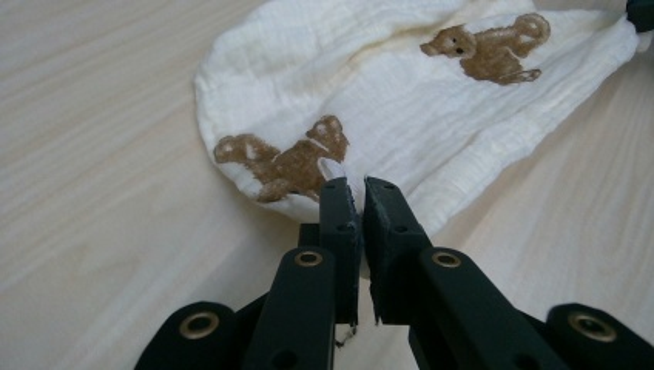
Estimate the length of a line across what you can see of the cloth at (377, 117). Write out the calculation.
Physical span ~ 19.9 cm
Edges: (198, 117), (563, 117)
Span in pixels = 563 - 198 = 365 px
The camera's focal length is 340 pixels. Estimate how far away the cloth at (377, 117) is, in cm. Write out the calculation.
Distance = focal length * physical span / span in pixels = 340 * 19.9 / 365 = 18.5 cm
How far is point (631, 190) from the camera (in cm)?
18.5
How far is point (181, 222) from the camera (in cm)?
14.9
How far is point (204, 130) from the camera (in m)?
0.173
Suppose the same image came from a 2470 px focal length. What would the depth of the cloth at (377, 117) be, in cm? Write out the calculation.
Distance = focal length * physical span / span in pixels = 2470 * 19.9 / 365 = 134.7 cm
